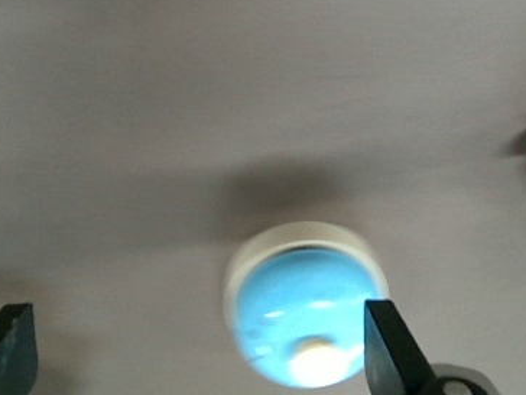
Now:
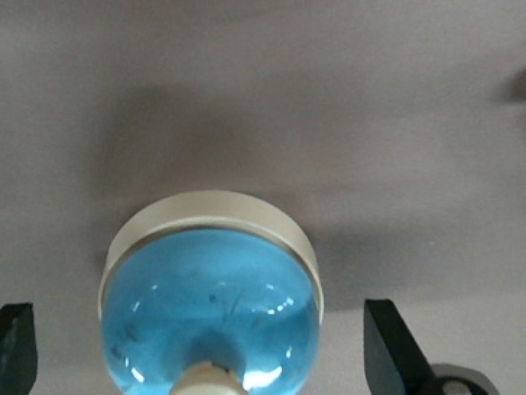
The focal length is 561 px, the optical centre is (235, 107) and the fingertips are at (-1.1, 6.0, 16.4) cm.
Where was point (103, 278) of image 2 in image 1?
[234, 284]
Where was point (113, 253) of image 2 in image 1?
[240, 266]
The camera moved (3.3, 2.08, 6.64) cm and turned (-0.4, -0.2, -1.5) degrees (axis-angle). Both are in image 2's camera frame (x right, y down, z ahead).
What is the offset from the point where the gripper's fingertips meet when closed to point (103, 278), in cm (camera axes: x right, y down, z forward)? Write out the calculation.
In image 1: (234, 284)
Lens distortion: small
Without the rotation = (234, 284) rotated by (0.4, 0.2, 1.5) degrees = (231, 280)
Disparity in x = 231 − 103 = 128 px
Pixels from centre = 231 − 235 = -4 px
Depth = (focal length × move right − pixels from centre × move ahead) / disparity = (561 × 3.3 − (-4) × 6.64) / 128 = (1851.3 − (-26.56)) / 128 = 1877.86 / 128 = 14.7 cm
Right of the camera = (x − centre x) × depth / focal length = (103 − 235) × 14.7 / 561 = -3.5 cm
Down from the camera = (y − centre y) × depth / focal length = (278 − 107) × 14.7 / 561 = 4.5 cm
Offset = (right, down, depth) − fingertips = (-3.5, 4.5, 14.7) − (-1.1, 6.0, 16.4) = (-2.4, -1.5, -1.7) cm
Is that point where the fingertips would close? maybe
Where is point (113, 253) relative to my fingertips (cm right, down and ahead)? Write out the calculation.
In image 1: (240, 266)
Lens distortion: small
Without the rotation = (240, 266) rotated by (0.4, 0.2, 1.5) degrees = (238, 262)
Disparity in x = 238 − 113 = 125 px
Pixels from centre = 238 − 235 = 3 px
Depth = (focal length × move right − pixels from centre × move ahead) / disparity = (561 × 3.3 − 3 × 6.64) / 125 = (1851.3 − 19.92) / 125 = 1831.38 / 125 = 14.7 cm
Right of the camera = (x − centre x) × depth / focal length = (113 − 235) × 14.7 / 561 = -3.2 cm
Down from the camera = (y − centre y) × depth / focal length = (253 − 107) × 14.7 / 561 = 3.8 cm
Offset = (right, down, depth) − fingertips = (-3.2, 3.8, 14.7) − (-1.1, 6.0, 16.4) = (-2.1, -2.2, -1.7) cm
Is that point where the fingertips would close? no
